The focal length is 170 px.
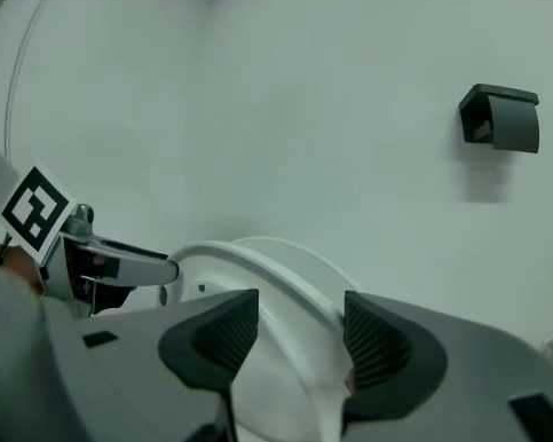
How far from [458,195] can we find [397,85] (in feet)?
1.016

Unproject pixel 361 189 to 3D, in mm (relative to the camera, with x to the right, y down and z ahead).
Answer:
(207, -77, 385)

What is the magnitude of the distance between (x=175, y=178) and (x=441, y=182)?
96.9 centimetres

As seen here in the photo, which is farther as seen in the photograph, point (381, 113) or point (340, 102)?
point (340, 102)

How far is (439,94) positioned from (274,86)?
48.2 cm

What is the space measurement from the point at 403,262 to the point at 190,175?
33.67 inches

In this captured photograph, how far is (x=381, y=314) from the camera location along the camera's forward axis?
0.058 m

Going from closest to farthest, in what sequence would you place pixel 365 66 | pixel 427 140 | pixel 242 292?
pixel 242 292 < pixel 427 140 < pixel 365 66

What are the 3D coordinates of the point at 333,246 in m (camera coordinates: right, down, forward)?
(0.153, 0.071, 0.446)

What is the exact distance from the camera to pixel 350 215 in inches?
16.10

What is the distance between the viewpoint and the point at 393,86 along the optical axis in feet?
0.959

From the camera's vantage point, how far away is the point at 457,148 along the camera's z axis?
241 millimetres

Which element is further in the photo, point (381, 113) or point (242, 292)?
point (381, 113)

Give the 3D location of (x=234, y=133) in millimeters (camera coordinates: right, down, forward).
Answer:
(-162, -316, 586)

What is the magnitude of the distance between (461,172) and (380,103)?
0.851 ft

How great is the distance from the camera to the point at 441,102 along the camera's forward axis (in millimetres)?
237

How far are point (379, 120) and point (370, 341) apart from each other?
45.3 centimetres

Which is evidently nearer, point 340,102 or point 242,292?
point 242,292

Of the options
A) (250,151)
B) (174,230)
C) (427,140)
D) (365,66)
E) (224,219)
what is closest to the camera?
(427,140)

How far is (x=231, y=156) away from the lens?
60.4cm

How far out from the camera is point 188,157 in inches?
29.01

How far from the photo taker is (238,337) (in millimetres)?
79

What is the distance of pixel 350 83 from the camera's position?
0.347 meters
